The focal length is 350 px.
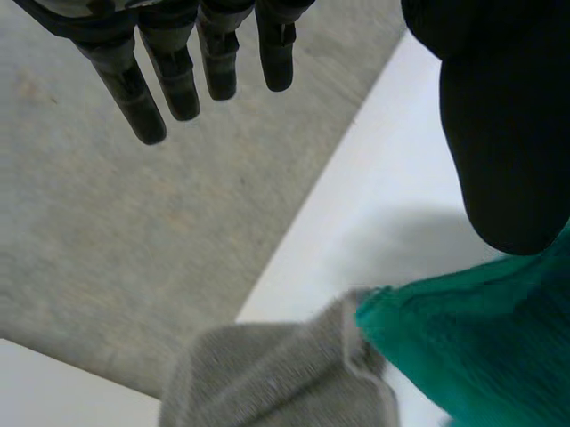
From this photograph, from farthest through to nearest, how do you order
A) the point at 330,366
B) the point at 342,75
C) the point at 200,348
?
the point at 342,75 > the point at 200,348 > the point at 330,366

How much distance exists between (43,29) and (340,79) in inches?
16.34

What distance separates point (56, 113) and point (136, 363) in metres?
0.383

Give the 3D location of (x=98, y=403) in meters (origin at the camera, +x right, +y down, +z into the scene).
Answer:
(-0.258, 0.258, 0.477)

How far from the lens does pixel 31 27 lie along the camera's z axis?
45.1 centimetres

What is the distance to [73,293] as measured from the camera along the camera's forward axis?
50.4 cm

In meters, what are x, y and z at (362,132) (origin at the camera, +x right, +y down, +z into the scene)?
(0.106, -0.115, 0.479)

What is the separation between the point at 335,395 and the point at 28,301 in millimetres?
493

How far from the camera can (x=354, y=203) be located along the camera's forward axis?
0.371 m

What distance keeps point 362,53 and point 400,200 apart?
358 millimetres

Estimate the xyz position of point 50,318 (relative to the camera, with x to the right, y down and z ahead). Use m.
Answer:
(-0.341, 0.149, 0.502)

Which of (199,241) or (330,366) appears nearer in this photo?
(330,366)

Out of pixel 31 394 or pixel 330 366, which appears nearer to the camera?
pixel 330 366

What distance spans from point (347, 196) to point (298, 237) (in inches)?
4.53

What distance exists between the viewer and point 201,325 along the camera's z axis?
551 mm

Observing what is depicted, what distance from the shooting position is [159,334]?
1.769 ft

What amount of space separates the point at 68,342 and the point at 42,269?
4.55 inches

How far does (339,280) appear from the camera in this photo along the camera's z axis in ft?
1.009

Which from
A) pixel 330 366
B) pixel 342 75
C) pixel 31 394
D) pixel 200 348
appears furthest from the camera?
pixel 342 75

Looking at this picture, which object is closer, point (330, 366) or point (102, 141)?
point (330, 366)

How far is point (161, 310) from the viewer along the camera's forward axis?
1.755 ft

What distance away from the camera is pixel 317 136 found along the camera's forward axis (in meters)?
0.551

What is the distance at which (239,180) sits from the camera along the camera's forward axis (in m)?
0.534
